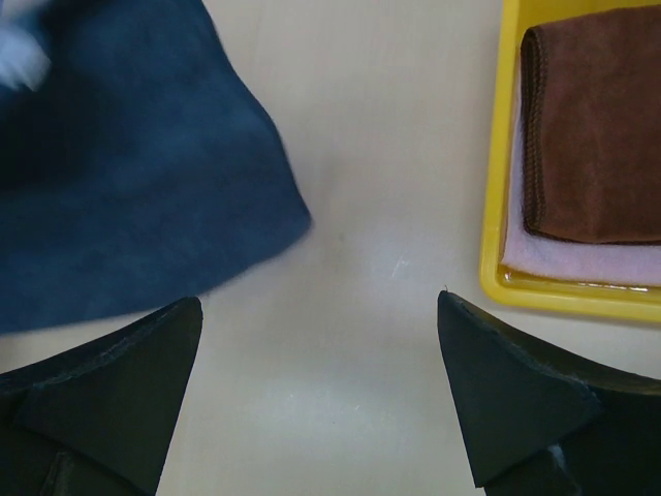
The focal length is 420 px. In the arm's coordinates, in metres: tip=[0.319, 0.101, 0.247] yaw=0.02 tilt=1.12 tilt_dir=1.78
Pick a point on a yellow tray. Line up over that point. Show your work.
Yellow tray: pixel (508, 286)
Spot straight below the gripper: (426, 326)
Offset right in the image ≈ 0.065 m
Offset up in the image ≈ 0.023 m
Image right, in the arm's axes = (cos(yaw), sin(yaw)) = (cos(0.02), sin(0.02)) = (1.000, 0.020)
Image up, in the arm's axes = (-sin(yaw), cos(yaw)) = (-0.020, 1.000)
Move = offset right × image right + offset up × image up = 0.065 × (1.000, 0.020) + 0.023 × (-0.020, 1.000) = (0.065, 0.024) m
New position = tip + move = (0.319, 0.101) + (0.065, 0.024) = (0.384, 0.125) m
Distance to move = √(0.065² + 0.024²) = 0.069 m
Already lined up (within 0.02 m)? 0.069 ≥ 0.02, so no
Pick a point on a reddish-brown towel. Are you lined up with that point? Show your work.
Reddish-brown towel: pixel (591, 67)
Spot straight below the gripper: (426, 326)
Offset right in the image ≈ 0.132 m
Offset up in the image ≈ 0.169 m
Image right, in the arm's axes = (cos(yaw), sin(yaw)) = (cos(0.02), sin(0.02)) = (1.000, 0.020)
Image up, in the arm's axes = (-sin(yaw), cos(yaw)) = (-0.020, 1.000)
Move = offset right × image right + offset up × image up = 0.132 × (1.000, 0.020) + 0.169 × (-0.020, 1.000) = (0.129, 0.172) m
New position = tip + move = (0.319, 0.101) + (0.129, 0.172) = (0.448, 0.273) m
Distance to move = √(0.129² + 0.172²) = 0.215 m
Lined up (within 0.02 m)? 0.215 ≥ 0.02, so no
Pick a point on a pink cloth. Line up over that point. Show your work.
Pink cloth: pixel (616, 264)
Spot straight below the gripper: (426, 326)
Offset right in the image ≈ 0.135 m
Offset up in the image ≈ 0.037 m
Image right, in the arm's axes = (cos(yaw), sin(yaw)) = (cos(0.02), sin(0.02)) = (1.000, 0.020)
Image up, in the arm's axes = (-sin(yaw), cos(yaw)) = (-0.020, 1.000)
Move = offset right × image right + offset up × image up = 0.135 × (1.000, 0.020) + 0.037 × (-0.020, 1.000) = (0.134, 0.040) m
New position = tip + move = (0.319, 0.101) + (0.134, 0.040) = (0.453, 0.141) m
Distance to move = √(0.134² + 0.040²) = 0.140 m
Already lined up (within 0.02 m)? 0.140 ≥ 0.02, so no
